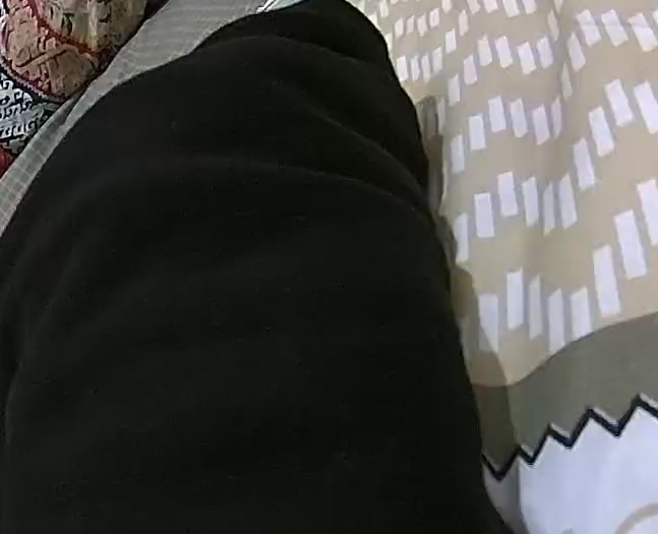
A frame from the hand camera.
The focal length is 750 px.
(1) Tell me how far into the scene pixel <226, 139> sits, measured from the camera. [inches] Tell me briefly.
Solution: The distance from the camera to pixel <226, 139> is 6.3 in.
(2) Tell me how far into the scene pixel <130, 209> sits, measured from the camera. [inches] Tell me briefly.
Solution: The distance from the camera to pixel <130, 209> is 5.8 in.
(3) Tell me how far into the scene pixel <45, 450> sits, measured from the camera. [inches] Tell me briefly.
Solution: The distance from the camera to pixel <45, 450> is 4.9 in.
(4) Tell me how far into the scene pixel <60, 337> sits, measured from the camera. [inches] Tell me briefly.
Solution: The distance from the camera to pixel <60, 337> is 5.4 in.
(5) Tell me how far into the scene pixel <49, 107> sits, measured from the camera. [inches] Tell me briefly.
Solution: The distance from the camera to pixel <49, 107> is 29.1 in.
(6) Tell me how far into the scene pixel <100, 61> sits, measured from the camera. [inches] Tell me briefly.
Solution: The distance from the camera to pixel <100, 61> is 28.4 in.
